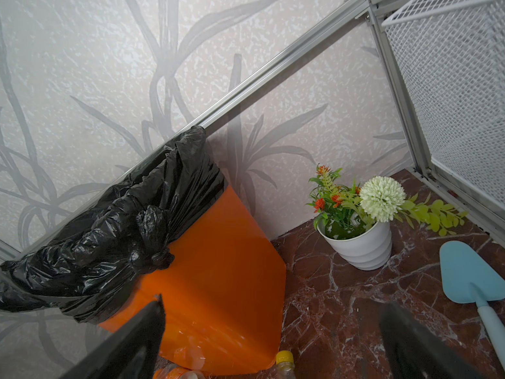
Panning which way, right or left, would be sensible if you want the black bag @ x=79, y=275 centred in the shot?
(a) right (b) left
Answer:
b
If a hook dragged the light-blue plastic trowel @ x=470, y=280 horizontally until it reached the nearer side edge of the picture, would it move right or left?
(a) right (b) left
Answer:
a
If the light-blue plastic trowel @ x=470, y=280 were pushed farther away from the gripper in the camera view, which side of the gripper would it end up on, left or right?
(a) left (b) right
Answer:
b
